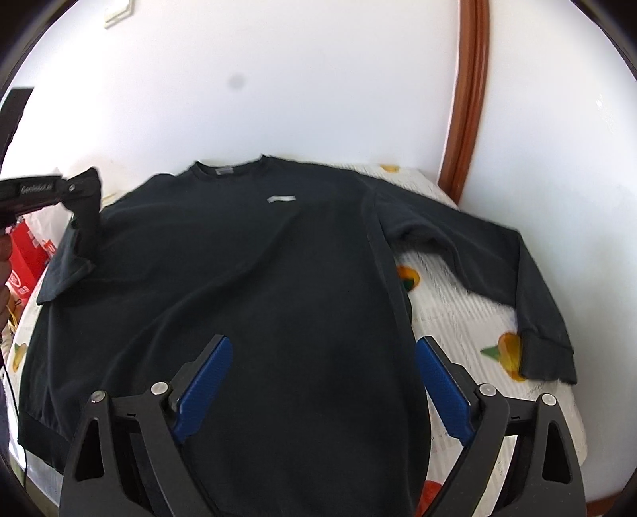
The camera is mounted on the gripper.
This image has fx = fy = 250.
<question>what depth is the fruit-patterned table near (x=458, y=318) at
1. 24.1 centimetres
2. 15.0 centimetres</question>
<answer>1</answer>
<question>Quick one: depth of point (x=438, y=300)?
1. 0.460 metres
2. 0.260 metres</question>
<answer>2</answer>
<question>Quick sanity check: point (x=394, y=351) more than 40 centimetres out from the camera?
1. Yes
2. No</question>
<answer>2</answer>
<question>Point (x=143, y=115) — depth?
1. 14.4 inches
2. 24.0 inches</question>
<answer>1</answer>
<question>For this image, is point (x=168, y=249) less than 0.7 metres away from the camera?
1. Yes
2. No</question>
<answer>1</answer>
